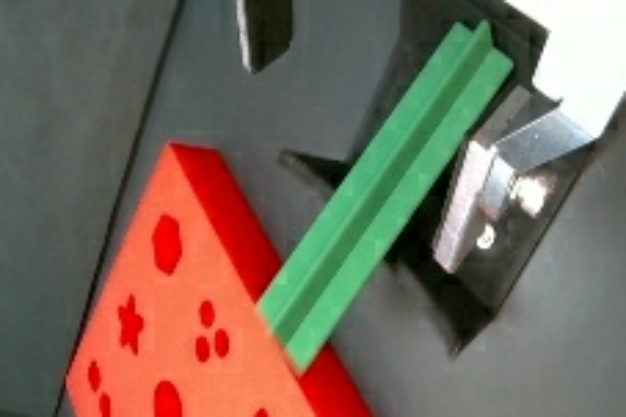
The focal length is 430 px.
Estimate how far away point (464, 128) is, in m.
0.206
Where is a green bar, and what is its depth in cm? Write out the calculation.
Pixel: (332, 263)
Edge pixels: (353, 169), (413, 209)
Apparent size = sqrt((413 - 353)**2 + (209 - 169)**2) = 72 px
Real size ~ 3.3 cm
Distance = focal length * real size / apparent size = 430 * 3.3 / 72 = 19.7 cm
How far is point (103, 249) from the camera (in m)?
0.466
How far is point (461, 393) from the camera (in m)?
0.258
